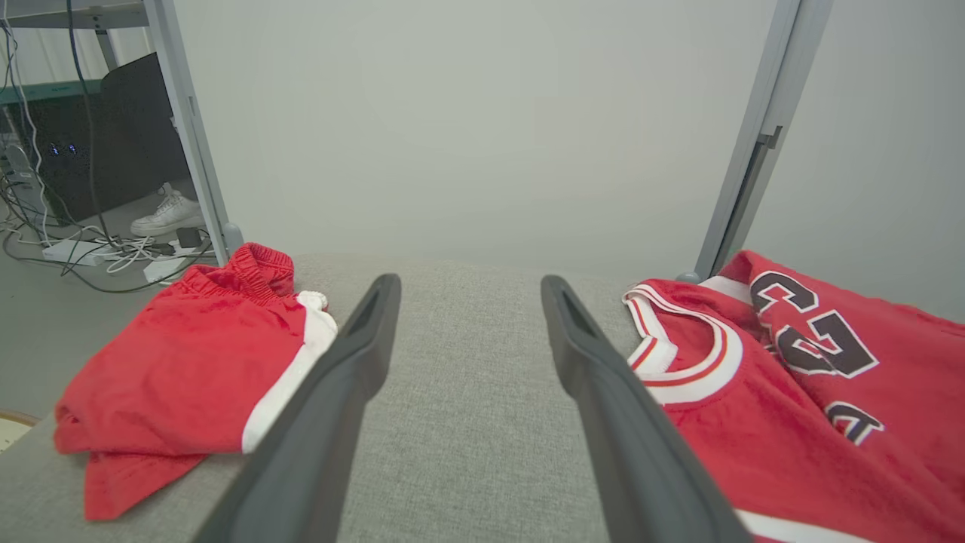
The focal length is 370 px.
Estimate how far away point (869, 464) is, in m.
0.175
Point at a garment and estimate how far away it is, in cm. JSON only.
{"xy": [176, 397], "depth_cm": 20.3}
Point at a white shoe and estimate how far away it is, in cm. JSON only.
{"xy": [176, 216], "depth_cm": 129.0}
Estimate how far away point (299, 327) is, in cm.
27.4
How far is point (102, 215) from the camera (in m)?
1.378
